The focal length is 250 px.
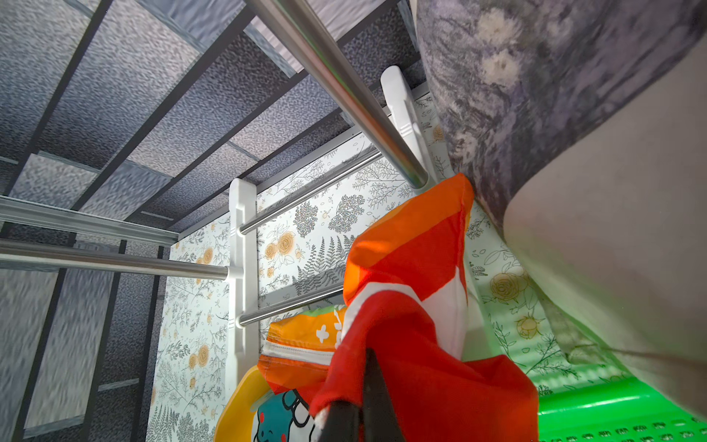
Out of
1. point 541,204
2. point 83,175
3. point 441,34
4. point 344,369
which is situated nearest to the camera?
point 344,369

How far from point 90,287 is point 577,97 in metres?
0.885

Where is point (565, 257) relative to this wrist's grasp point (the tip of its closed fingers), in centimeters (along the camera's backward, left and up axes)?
(-2.1, -9.7, 3.5)

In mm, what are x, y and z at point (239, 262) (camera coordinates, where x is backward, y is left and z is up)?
(-460, 218, -69)

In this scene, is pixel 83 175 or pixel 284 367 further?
pixel 83 175

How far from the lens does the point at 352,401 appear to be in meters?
0.070

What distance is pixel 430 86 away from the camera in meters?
0.216

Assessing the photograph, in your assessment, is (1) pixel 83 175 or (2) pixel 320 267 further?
(1) pixel 83 175

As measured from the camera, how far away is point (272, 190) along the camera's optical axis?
52.0 centimetres

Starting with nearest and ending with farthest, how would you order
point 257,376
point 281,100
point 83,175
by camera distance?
point 257,376 → point 281,100 → point 83,175

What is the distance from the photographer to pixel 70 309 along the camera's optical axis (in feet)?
1.783

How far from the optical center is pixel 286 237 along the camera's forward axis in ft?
1.520

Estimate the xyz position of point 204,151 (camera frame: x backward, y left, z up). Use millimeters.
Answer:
(-475, 293, 129)

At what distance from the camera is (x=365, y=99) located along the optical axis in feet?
0.562

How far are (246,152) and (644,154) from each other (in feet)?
1.747

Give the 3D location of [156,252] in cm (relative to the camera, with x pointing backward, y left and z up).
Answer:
(-71.7, 58.3, -8.0)

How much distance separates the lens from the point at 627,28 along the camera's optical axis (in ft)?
0.306

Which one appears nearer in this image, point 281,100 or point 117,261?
point 117,261

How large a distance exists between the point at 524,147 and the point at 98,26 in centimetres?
45.3

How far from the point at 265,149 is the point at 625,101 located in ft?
1.658

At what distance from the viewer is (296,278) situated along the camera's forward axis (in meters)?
0.426

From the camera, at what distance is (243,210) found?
504 millimetres

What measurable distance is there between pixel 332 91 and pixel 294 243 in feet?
1.069

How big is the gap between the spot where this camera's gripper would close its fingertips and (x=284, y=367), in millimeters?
265

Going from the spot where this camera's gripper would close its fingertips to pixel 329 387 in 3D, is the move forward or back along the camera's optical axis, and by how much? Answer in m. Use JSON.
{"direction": "back", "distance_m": 0.020}

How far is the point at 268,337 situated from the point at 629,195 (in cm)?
37.6

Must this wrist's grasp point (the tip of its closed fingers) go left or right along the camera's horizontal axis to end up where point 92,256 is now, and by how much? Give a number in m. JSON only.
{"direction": "left", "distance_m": 0.321}
